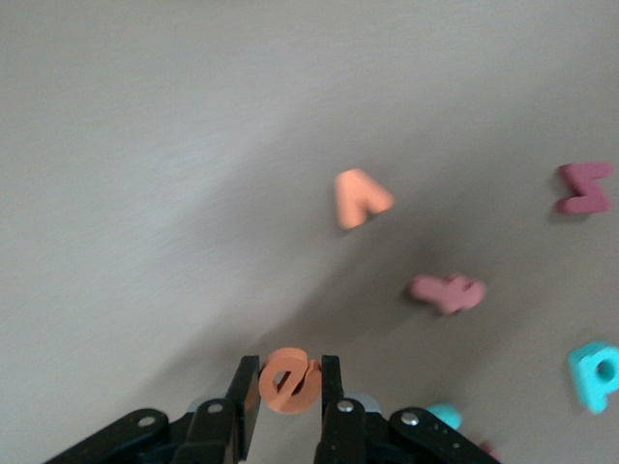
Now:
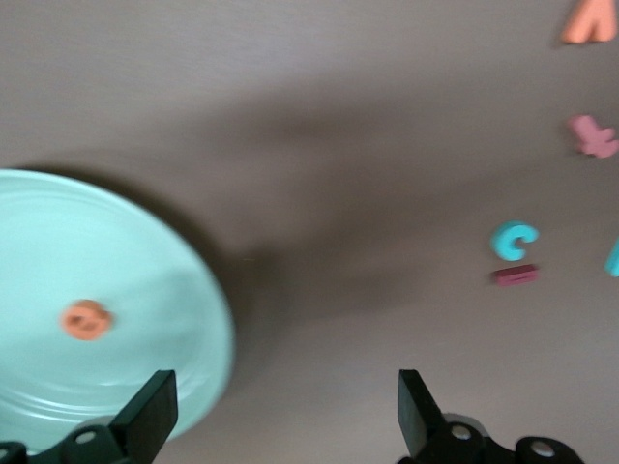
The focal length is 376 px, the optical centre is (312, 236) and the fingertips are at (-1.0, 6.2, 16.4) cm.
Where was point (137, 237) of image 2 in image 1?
out of view
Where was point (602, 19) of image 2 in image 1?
[369, 196]
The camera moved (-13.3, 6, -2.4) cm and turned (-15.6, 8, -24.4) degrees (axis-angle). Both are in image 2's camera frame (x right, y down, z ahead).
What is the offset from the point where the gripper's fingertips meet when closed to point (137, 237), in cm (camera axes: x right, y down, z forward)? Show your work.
Match in image 1: out of view, so can't triangulate
Depth ≈ 21.0 cm
Right of the camera = (x − centre x) × depth ÷ focal length = (137 − 312) × 21.0 ÷ 376 = -9.8 cm
Down from the camera = (y − centre y) × depth ÷ focal length = (237 − 236) × 21.0 ÷ 376 = 0.1 cm
Offset = (right, down, depth) − fingertips = (-9.8, 0.1, 21.0) − (-1.0, 6.2, 16.4) = (-8.8, -6.1, 4.6) cm
Between the fingers? no
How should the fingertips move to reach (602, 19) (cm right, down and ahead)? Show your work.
Match in image 1: (369, 196)
Lens distortion: small
Corrected for the turn = (369, 196) rotated by (15.6, -8, 24.4) degrees = (353, 109)
Disparity in x = 353 − 602 = -249 px
Pixels from centre = 353 − 312 = 41 px
Depth = (focal length × move right − pixels from centre × move ahead) ÷ disparity = (376 × (-13.3) − 41 × (-2.4)) ÷ (-249) = (-5000.8 − (-98.4)) ÷ (-249) = -4902.4 ÷ (-249) = 19.7 cm
Right of the camera = (x − centre x) × depth ÷ focal length = (602 − 312) × 19.7 ÷ 376 = 15.2 cm
Down from the camera = (y − centre y) × depth ÷ focal length = (19 − 236) × 19.7 ÷ 376 = -11.4 cm
Offset = (right, down, depth) − fingertips = (15.2, -11.4, 19.7) − (-1.0, 6.2, 16.4) = (16.2, -17.6, 3.3) cm
Between the fingers? no
